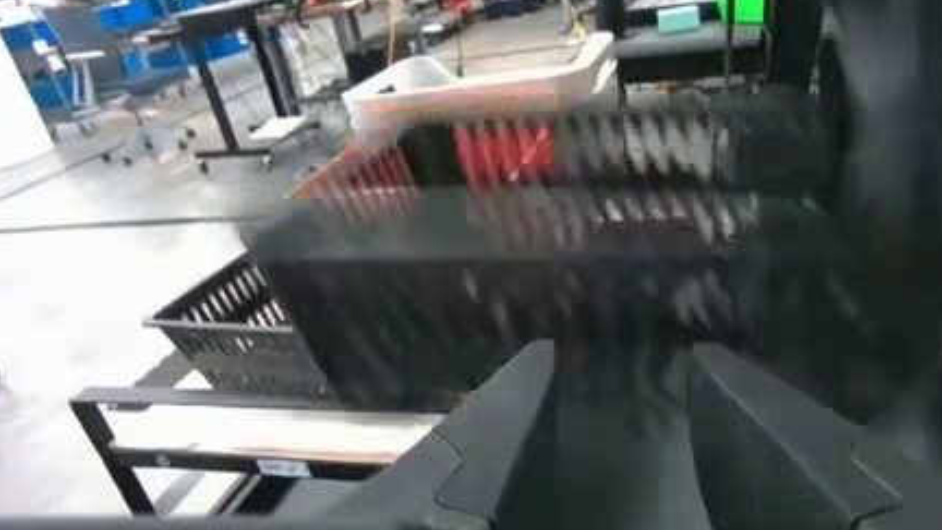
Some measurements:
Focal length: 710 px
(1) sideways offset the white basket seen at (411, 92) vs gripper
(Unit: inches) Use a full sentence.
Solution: The left/right gap between the gripper fingers and the white basket seen at (411, 92) measures 4.6 in left.
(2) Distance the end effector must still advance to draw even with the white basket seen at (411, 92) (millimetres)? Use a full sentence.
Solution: The forward offset of the white basket seen at (411, 92) from the gripper's fingertips along the gripper's axis is 414 mm.
